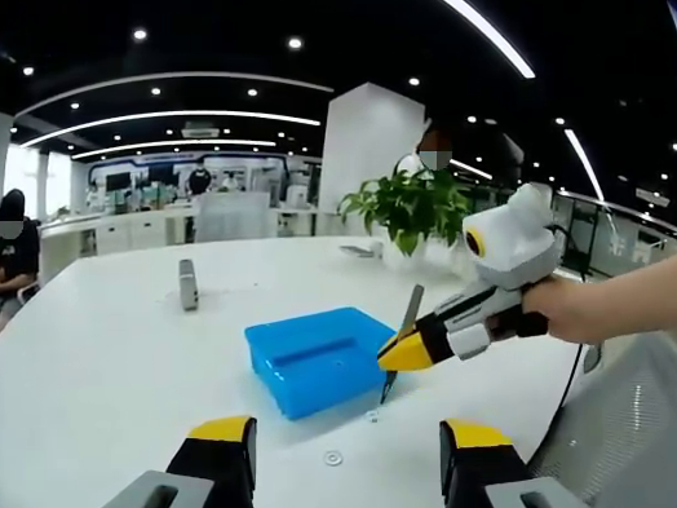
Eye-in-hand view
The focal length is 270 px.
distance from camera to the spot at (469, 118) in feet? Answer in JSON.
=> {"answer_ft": 11.4}
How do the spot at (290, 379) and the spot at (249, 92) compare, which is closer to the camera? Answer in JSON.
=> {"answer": "spot at (290, 379)"}
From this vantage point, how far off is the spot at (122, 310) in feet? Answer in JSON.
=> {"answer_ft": 1.3}
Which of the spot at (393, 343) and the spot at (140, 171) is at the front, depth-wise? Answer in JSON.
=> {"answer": "spot at (393, 343)"}
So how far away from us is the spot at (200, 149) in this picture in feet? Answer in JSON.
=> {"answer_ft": 15.1}
